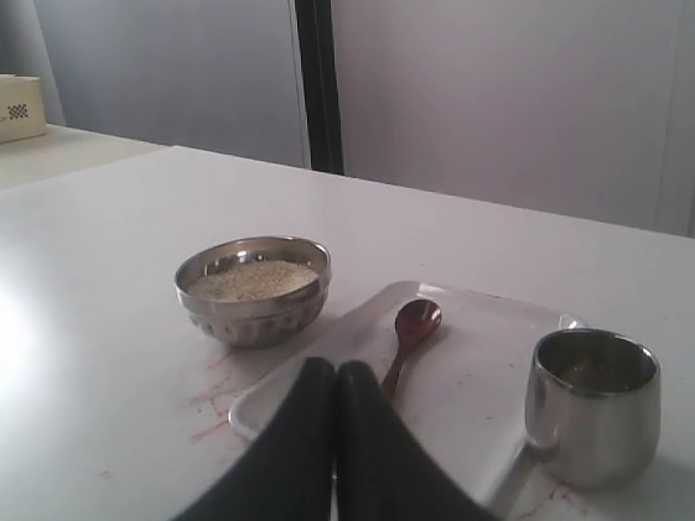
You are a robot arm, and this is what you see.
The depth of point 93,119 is 2.176 metres.
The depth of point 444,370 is 0.495 metres.
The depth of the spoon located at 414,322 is 0.549 metres.
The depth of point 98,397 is 0.508 metres.
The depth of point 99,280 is 0.725 metres.
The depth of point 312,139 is 1.489 metres.
